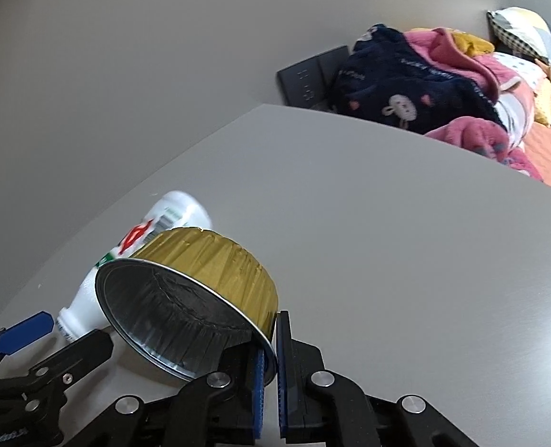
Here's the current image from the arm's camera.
**Check the photo: how much farther is point (289,306) than point (305,438) in centimeters? Tell me briefly.**
10.2 centimeters behind.

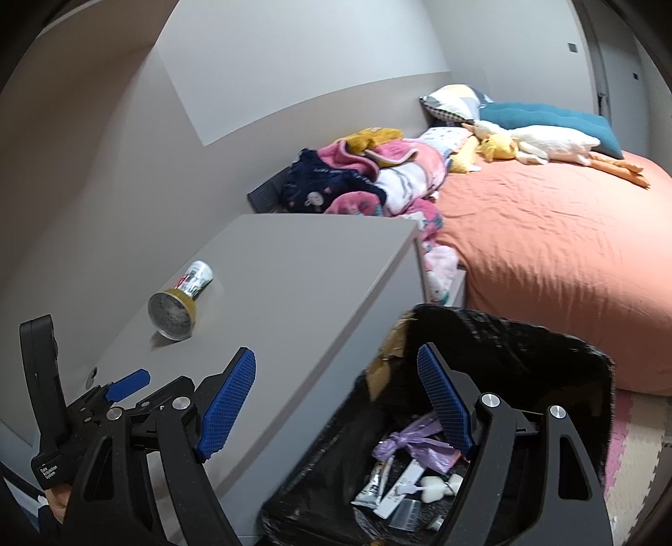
**Check the photo: how much farther is point (407,75) than point (414,215) in centimeters? Tell me briefly.**
46.6 centimeters behind.

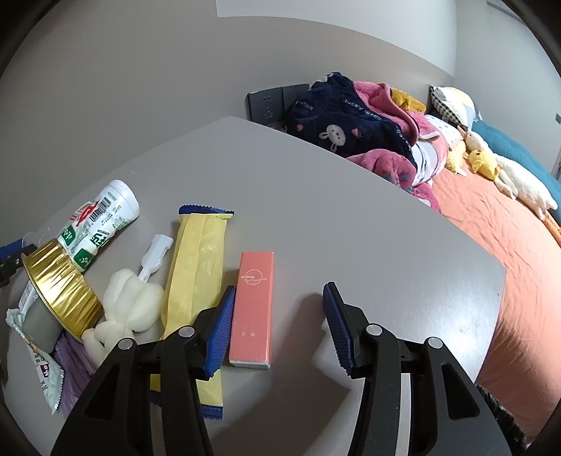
**Check the photo: how much farther is point (265,219) than point (325,281) in centimeters? Tell me briefly.**
4.0 centimeters behind.

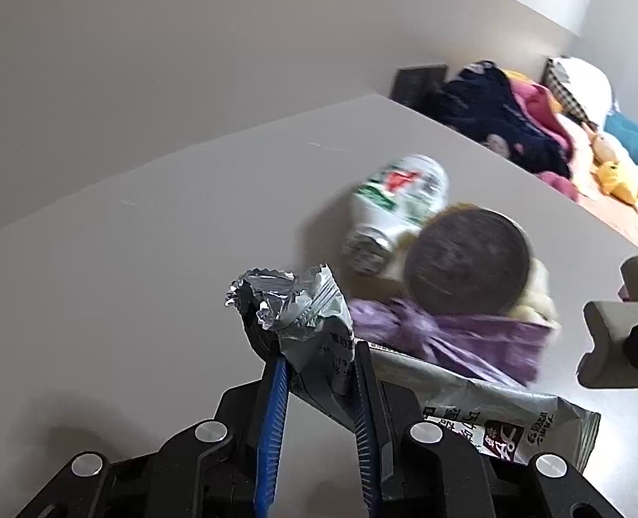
**Check the photo: how much farther is point (549,24) than point (232,323) in centimeters? Tell me briefly.**
92.0 centimeters behind.

